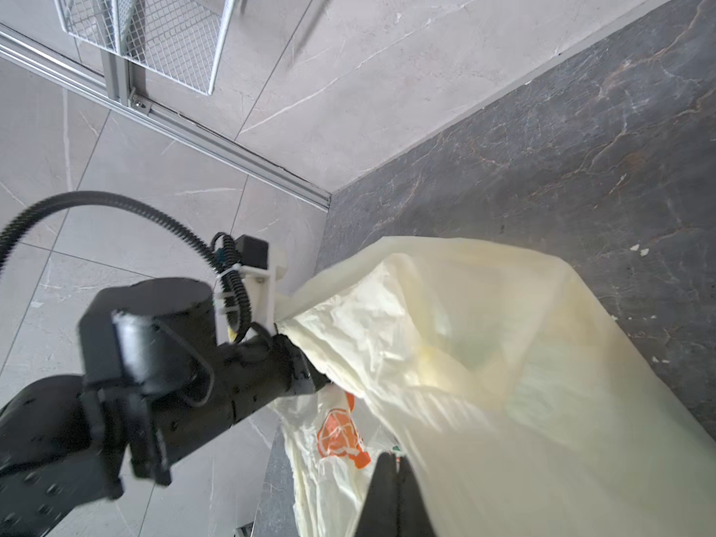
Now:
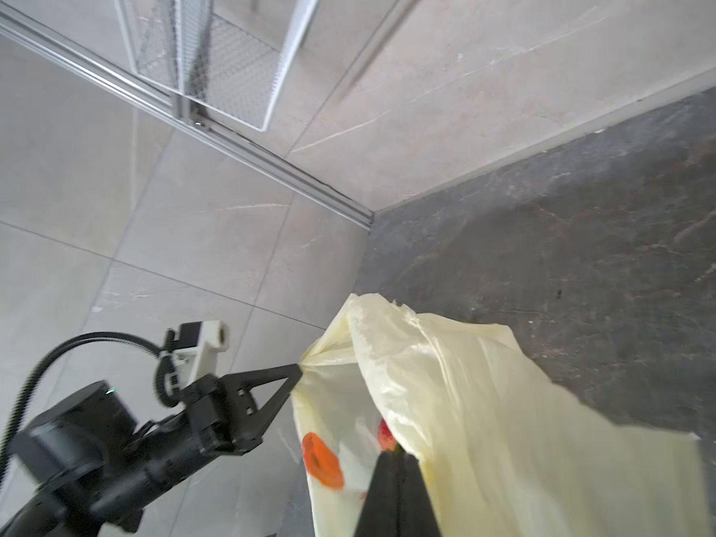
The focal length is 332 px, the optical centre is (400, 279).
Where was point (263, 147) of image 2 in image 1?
[210, 129]
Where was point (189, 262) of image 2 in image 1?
[138, 250]
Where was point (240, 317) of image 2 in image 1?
hidden
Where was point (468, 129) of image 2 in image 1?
[414, 94]
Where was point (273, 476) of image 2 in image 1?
[246, 464]
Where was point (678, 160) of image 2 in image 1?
[591, 97]
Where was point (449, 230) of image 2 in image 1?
[404, 194]
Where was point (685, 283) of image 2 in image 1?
[601, 196]
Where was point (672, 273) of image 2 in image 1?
[591, 191]
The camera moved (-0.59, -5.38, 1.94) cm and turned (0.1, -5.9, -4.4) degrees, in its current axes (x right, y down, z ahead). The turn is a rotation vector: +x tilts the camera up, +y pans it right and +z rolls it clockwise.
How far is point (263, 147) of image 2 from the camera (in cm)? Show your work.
Same point in image 1: (210, 129)
Lens distortion: small, but non-square pixels can throw off triangulation
Depth ≈ 71.4 cm
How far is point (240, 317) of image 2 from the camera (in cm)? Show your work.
Same point in image 1: hidden, so can't triangulate
Depth ≈ 71.1 cm
